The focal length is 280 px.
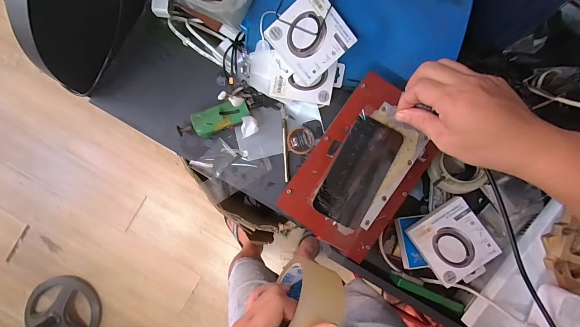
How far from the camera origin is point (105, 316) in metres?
1.273

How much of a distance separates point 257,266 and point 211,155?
375mm

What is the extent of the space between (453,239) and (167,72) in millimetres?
570

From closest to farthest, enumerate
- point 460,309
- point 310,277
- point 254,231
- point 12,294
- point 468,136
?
point 468,136 → point 310,277 → point 460,309 → point 254,231 → point 12,294

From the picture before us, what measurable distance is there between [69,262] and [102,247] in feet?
0.510

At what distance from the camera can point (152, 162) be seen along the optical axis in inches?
50.79

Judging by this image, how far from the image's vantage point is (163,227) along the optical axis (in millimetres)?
1272

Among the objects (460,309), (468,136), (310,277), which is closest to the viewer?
(468,136)

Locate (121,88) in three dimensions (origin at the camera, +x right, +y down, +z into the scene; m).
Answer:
(-0.304, -0.134, 0.505)

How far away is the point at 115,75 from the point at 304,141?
35.5cm

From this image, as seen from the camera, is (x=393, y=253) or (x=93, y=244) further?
(x=93, y=244)

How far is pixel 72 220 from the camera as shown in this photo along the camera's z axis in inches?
50.19

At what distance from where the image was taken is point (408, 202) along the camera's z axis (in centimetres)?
52.2

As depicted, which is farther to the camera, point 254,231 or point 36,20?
point 254,231

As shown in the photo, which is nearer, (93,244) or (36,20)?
(36,20)

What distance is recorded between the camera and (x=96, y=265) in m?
1.271

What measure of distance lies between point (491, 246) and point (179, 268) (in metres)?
1.217

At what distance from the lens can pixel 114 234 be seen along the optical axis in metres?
1.272

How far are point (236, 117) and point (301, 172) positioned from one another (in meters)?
0.156

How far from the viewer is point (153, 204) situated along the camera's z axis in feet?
4.199

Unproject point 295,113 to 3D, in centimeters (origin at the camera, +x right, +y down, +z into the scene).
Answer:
(1.0, -9.1, 51.4)

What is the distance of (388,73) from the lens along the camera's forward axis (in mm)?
499

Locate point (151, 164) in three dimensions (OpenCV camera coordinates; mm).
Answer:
(-634, 5, 1290)
